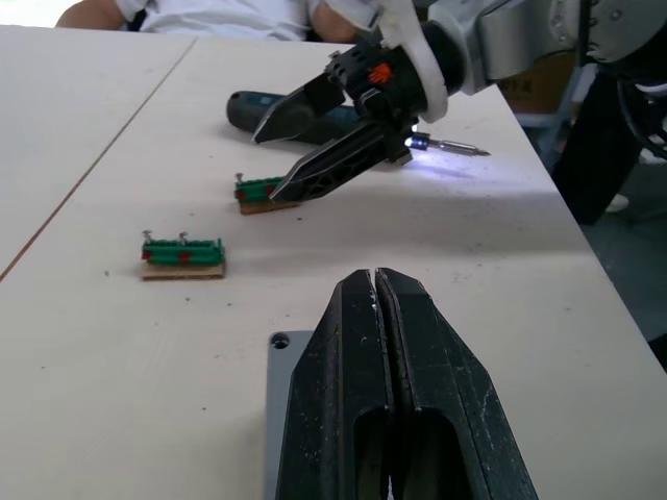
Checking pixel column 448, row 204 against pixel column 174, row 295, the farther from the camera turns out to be pixel column 448, row 204.
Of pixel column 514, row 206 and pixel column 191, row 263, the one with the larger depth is pixel column 514, row 206.
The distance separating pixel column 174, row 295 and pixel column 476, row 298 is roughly 18 cm.
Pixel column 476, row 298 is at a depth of 25 cm.
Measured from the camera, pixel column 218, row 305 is 24 cm away.
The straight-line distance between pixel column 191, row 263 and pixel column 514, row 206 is 24 cm.
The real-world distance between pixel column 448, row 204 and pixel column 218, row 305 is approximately 19 cm.
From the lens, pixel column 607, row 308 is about 25 cm away.
